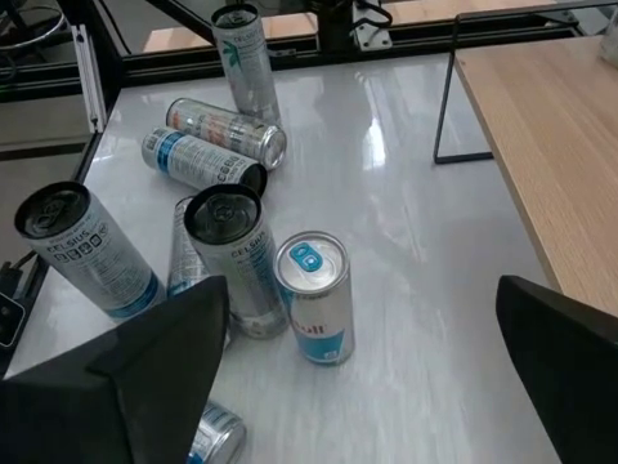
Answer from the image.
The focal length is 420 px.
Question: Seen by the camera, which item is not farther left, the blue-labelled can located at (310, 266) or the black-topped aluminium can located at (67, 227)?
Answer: the blue-labelled can

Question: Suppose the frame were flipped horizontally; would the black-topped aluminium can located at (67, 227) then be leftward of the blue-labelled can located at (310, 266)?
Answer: no

